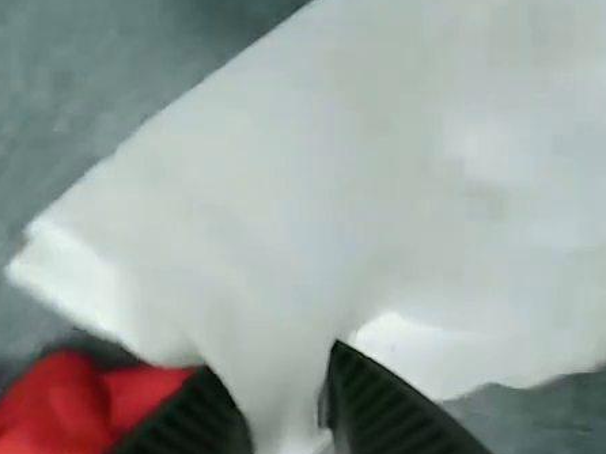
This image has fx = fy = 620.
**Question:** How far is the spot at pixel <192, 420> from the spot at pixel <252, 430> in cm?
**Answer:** 1.3 cm

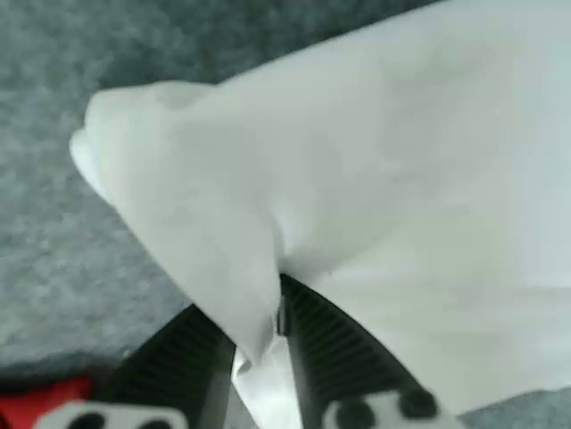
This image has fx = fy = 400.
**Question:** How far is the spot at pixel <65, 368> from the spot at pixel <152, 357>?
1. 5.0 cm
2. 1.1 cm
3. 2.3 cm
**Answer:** 1

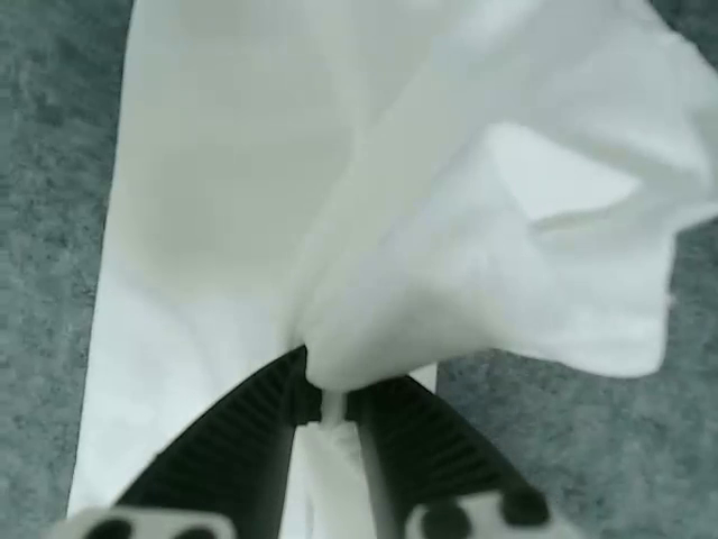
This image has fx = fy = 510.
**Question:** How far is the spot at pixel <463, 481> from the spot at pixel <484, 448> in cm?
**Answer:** 0.9 cm

